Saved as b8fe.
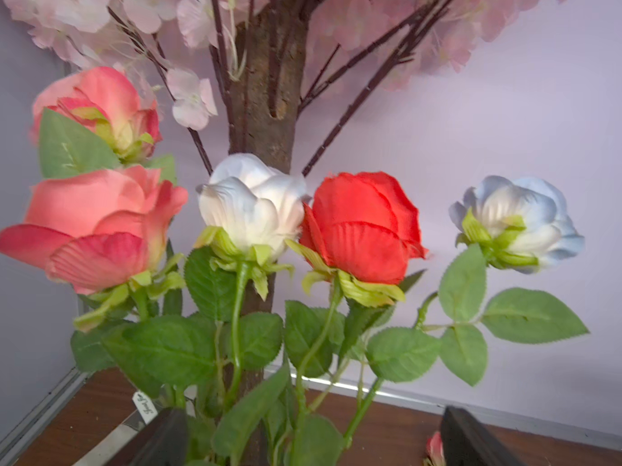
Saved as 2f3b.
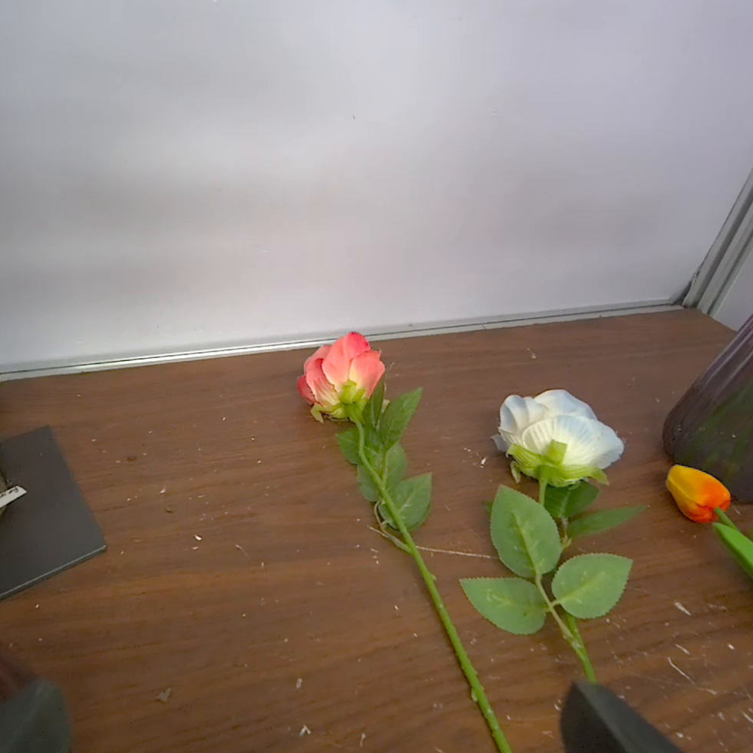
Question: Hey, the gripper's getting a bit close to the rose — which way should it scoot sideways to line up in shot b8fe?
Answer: Left

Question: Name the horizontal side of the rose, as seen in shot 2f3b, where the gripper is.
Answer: Left

